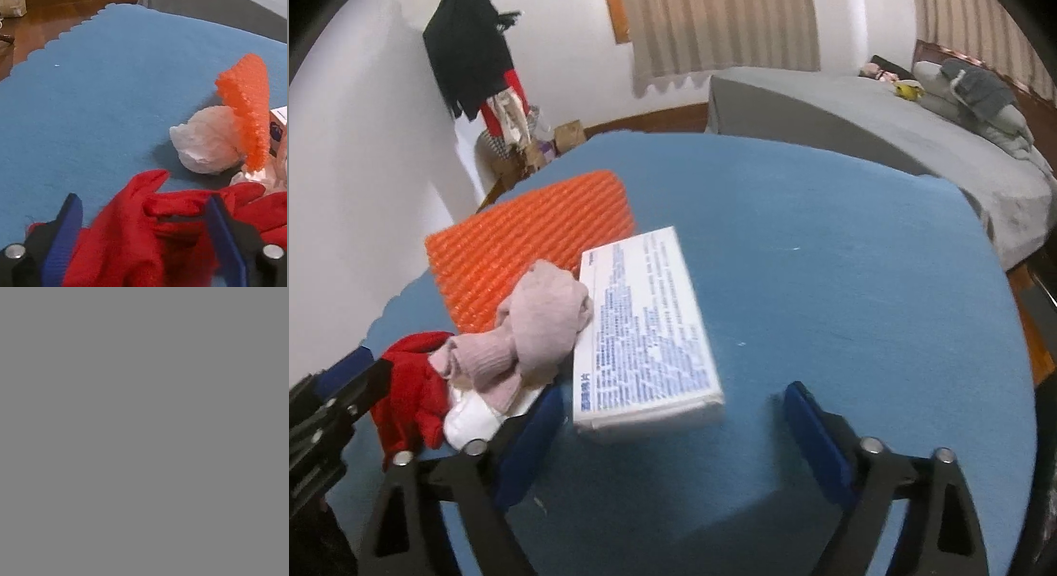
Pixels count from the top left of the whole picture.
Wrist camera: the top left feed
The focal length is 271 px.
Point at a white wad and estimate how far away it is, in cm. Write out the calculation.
Pixel: (204, 140)
Edges: (196, 112), (220, 173)
Size in pixels = sqrt((220 - 196)^2 + (173 - 112)^2) = 66 px
Real size ≈ 4.5 cm
Distance = focal length * real size / size in pixels = 271 * 4.5 / 66 = 18.5 cm
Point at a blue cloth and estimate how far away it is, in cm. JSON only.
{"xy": [54, 118], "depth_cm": 23.7}
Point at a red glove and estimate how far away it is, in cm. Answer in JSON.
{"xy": [165, 250], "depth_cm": 13.3}
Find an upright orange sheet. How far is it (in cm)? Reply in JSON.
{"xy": [248, 109], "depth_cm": 14.6}
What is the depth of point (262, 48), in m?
0.386
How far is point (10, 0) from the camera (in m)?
1.782
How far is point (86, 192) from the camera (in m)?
0.182
